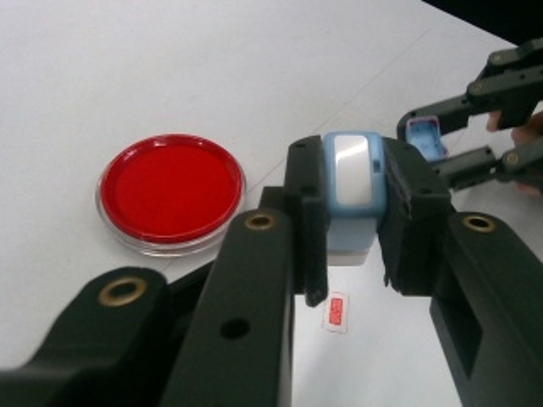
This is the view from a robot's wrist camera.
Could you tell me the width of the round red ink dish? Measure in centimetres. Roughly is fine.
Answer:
8
